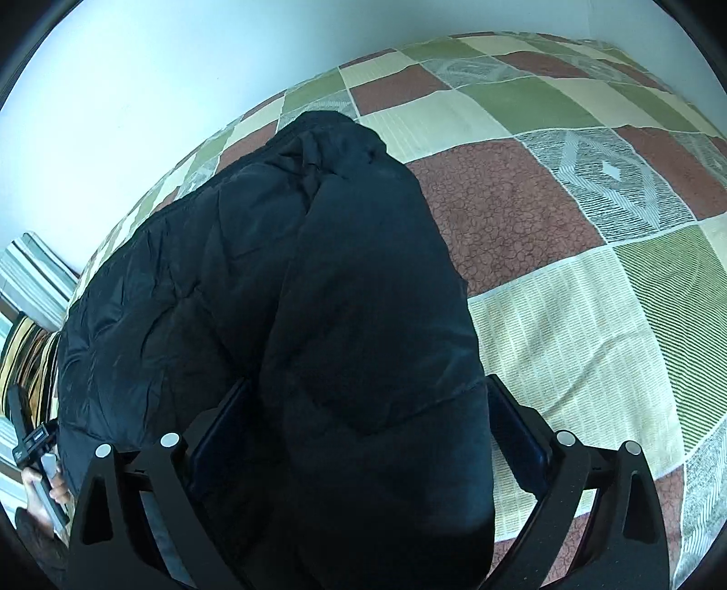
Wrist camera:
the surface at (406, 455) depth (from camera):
3.0 in.
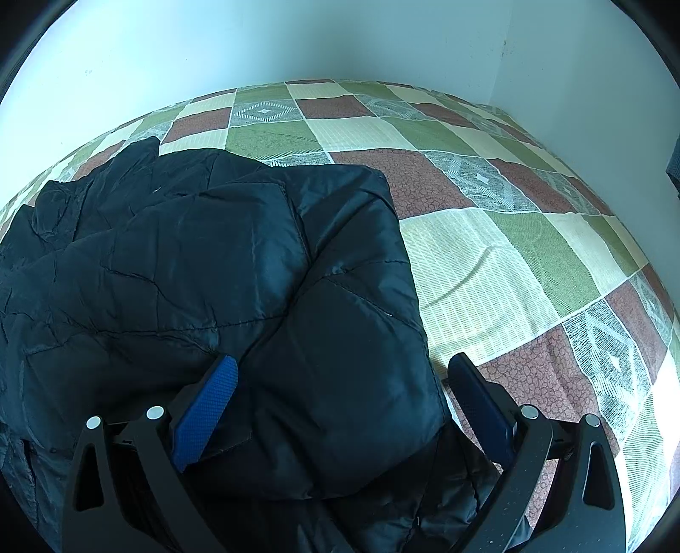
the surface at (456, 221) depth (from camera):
6.4 in.
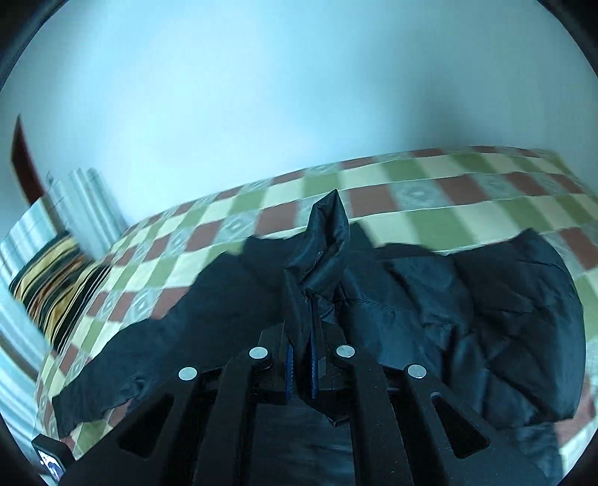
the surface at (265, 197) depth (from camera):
21.1 in.
